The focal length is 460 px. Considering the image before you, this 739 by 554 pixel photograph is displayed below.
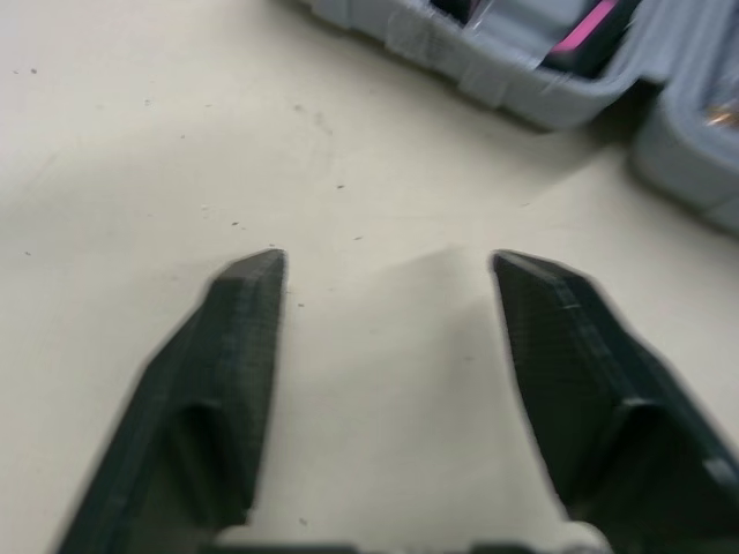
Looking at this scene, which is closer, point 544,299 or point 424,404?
point 544,299

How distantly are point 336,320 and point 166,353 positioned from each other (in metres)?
0.060

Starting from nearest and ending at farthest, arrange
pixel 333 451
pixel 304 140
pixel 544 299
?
pixel 544 299
pixel 333 451
pixel 304 140

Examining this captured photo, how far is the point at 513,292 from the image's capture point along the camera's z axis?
95 millimetres

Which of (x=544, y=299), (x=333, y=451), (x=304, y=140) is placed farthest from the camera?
(x=304, y=140)

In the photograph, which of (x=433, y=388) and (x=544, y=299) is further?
(x=433, y=388)

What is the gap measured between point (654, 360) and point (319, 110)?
0.123 meters

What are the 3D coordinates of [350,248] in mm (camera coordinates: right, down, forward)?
(-6, -8, 132)

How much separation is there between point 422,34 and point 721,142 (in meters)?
0.082

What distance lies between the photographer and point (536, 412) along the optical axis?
0.262 ft

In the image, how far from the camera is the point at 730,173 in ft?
0.361

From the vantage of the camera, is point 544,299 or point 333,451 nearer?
point 544,299

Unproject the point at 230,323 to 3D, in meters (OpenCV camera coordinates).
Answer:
(-0.021, 0.007, 0.068)

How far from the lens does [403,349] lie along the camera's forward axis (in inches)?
4.70

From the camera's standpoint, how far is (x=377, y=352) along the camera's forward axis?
0.390ft

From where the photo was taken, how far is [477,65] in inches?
4.82

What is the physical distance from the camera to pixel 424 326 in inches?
4.81

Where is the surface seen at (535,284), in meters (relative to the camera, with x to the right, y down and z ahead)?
(0.029, 0.001, 0.081)

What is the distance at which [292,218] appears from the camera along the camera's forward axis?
5.32 inches

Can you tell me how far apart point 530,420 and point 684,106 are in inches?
3.63

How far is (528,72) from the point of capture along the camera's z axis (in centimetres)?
11.6

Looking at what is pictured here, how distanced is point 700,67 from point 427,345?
106 mm
